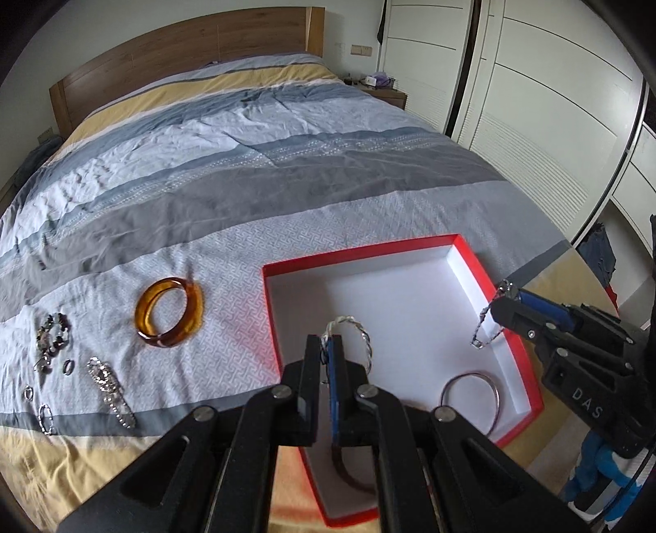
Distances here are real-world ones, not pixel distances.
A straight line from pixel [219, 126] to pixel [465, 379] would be 0.700 m long.
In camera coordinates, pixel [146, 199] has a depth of 0.323 m.
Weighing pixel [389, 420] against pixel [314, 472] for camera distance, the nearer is pixel [389, 420].
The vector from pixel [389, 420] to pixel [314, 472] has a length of 0.128 m.
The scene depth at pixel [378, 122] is 0.553 m.
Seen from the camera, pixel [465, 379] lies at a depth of 0.190 m.
